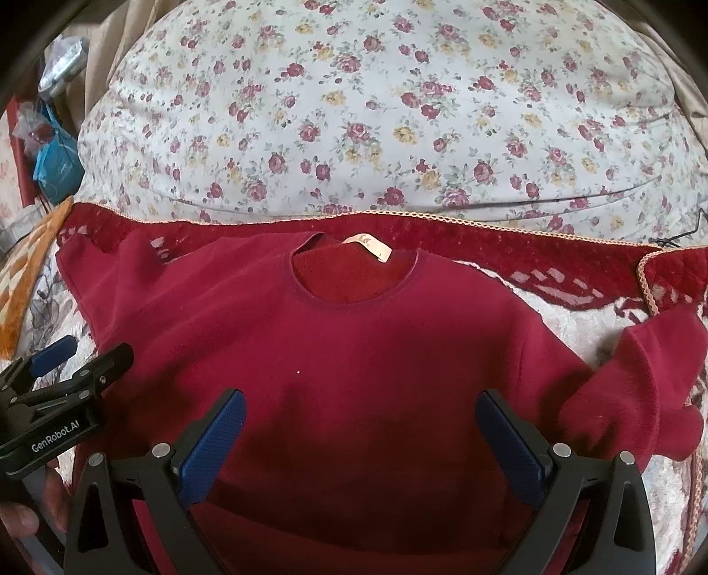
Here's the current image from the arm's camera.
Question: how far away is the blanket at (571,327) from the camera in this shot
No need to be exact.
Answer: 180 mm

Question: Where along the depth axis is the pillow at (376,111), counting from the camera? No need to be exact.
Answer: 262 mm

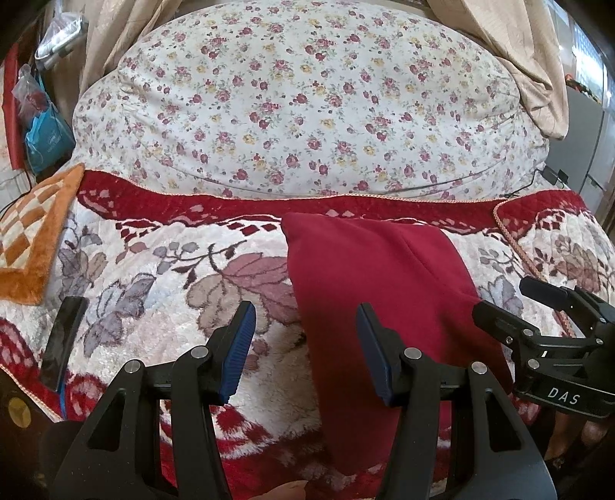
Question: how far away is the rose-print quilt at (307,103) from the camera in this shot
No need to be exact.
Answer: 436 mm

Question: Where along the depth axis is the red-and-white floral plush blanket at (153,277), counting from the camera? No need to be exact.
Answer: 274 mm

